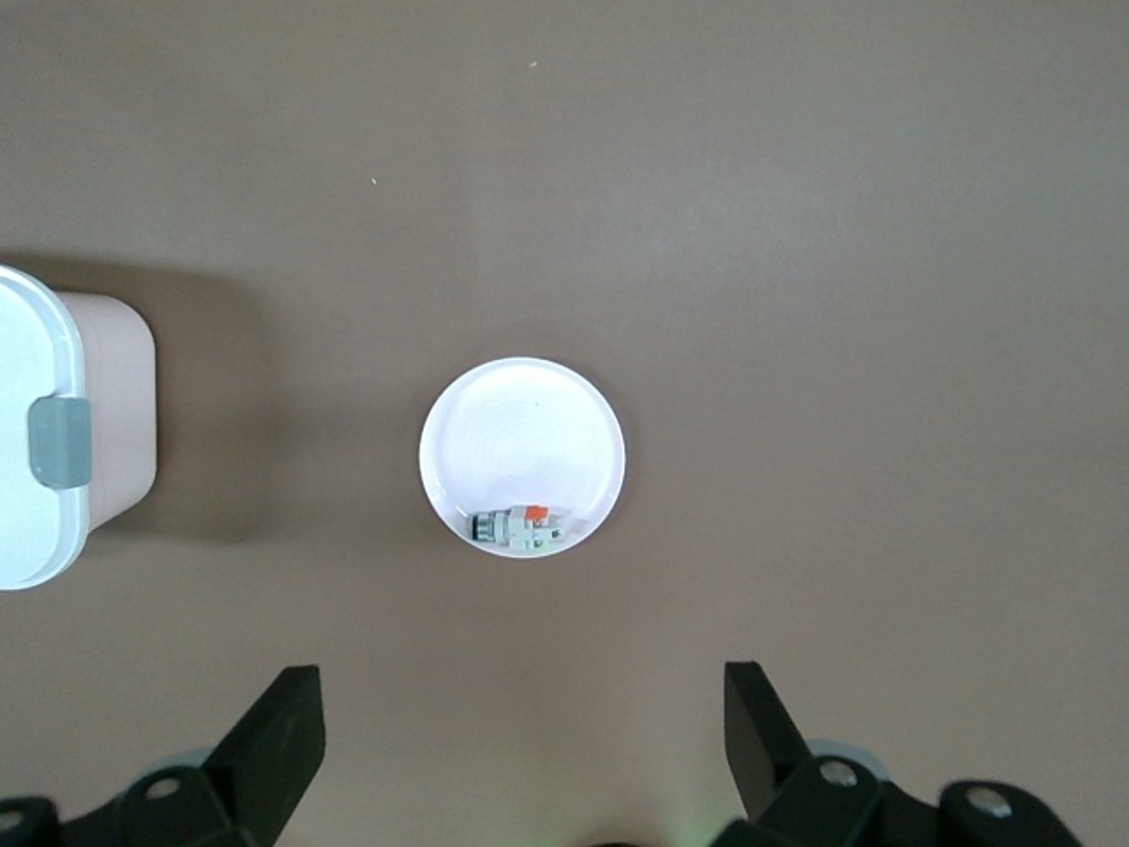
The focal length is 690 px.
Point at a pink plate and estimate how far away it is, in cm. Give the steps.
Location: (523, 433)
Edge pixels: (418, 458), (625, 458)
Size in the image = 625 - 418 = 207 px
Physical size ~ 18.5 cm
Depth = focal length * physical size / size in the image = 690 * 18.5 / 207 = 61.7 cm
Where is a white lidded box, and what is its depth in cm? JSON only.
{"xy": [43, 532], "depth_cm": 48.7}
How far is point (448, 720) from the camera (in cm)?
68.1
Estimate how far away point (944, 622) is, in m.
0.649
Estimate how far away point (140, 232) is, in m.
0.602
